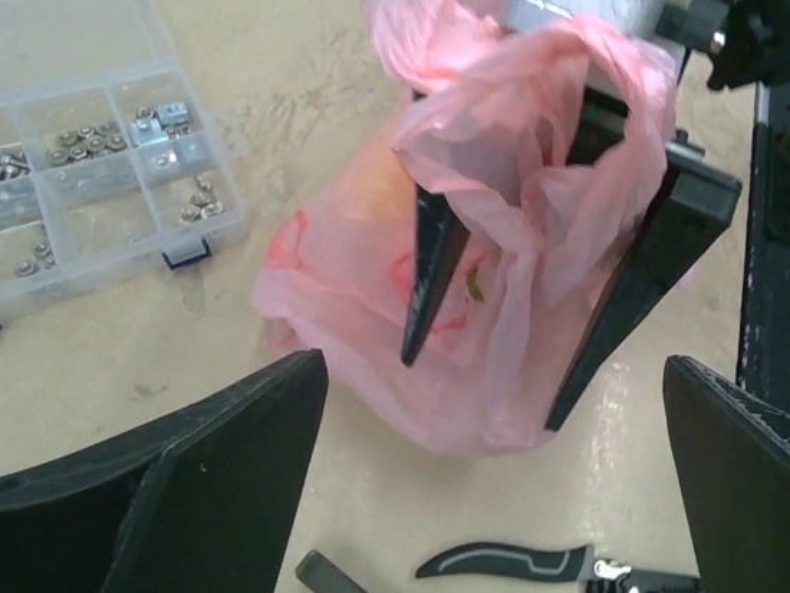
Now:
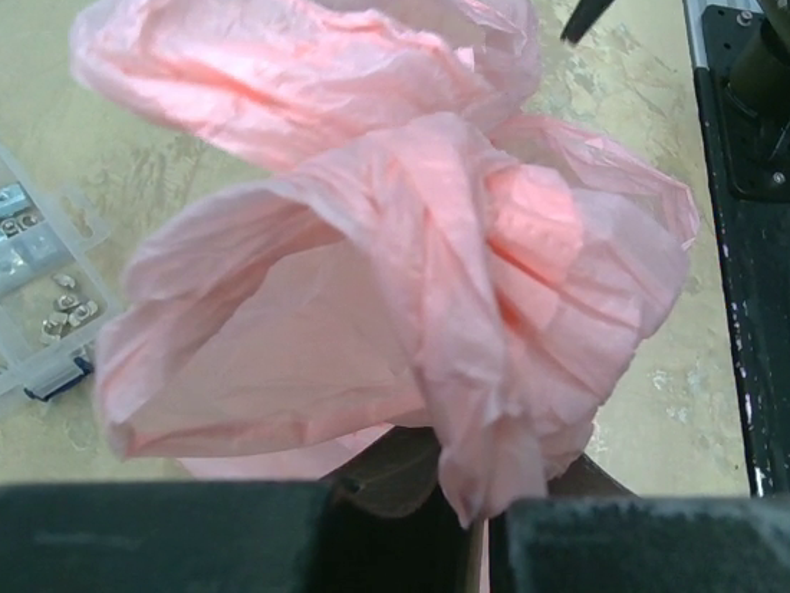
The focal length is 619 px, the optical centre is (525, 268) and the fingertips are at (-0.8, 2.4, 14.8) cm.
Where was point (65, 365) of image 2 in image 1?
[195, 242]
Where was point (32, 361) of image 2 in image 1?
[174, 232]
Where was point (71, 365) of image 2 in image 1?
[198, 244]
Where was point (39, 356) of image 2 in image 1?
[178, 231]
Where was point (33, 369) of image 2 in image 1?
[174, 239]
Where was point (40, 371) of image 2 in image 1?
[178, 242]
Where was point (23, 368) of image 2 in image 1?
[168, 235]
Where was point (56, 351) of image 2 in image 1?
[189, 231]
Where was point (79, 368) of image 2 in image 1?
[204, 248]
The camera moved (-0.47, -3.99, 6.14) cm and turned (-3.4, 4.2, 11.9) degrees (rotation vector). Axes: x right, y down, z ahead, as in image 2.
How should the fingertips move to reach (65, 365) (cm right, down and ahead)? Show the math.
Same point in image 1: (195, 242)
Lens distortion: small
Without the rotation = (195, 242) rotated by (3.4, -4.2, -11.9) degrees = (132, 280)
Shift in y = 280 − 365 = -85 px
Pixels from centre = 280 − 268 = 12 px
Depth = (focal length × move down − pixels from centre × move ahead) / shift = (619 × (-3.99) − 12 × 6.14) / (-85) = (-2469.81 − 73.68) / (-85) = -2543.49 / (-85) = 29.9 cm
Right of the camera ≈ -22.5 cm
Down from the camera ≈ 4.8 cm
From the fingertips = (right, down, depth) − fingertips = (-22.5, 4.8, 29.9) − (-0.8, 2.4, 14.8) = (-21.7, 2.4, 15.1) cm
Would the fingertips close on that exact spot? no
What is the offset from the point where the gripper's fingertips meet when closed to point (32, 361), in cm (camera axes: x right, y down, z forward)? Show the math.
Same point in image 1: (174, 232)
Lens distortion: small
Without the rotation = (174, 232) rotated by (3.4, -4.2, -11.9) degrees = (107, 274)
Shift in y = 274 − 361 = -87 px
Pixels from centre = 274 − 268 = 6 px
Depth = (focal length × move down − pixels from centre × move ahead) / shift = (619 × (-3.99) − 6 × 6.14) / (-87) = (-2469.81 − 36.84) / (-87) = -2506.65 / (-87) = 28.8 cm
Right of the camera ≈ -23.3 cm
Down from the camera ≈ 4.4 cm
From the fingertips = (right, down, depth) − fingertips = (-23.3, 4.4, 28.8) − (-0.8, 2.4, 14.8) = (-22.5, 2.0, 14.0) cm
Would the fingertips close on that exact spot? no
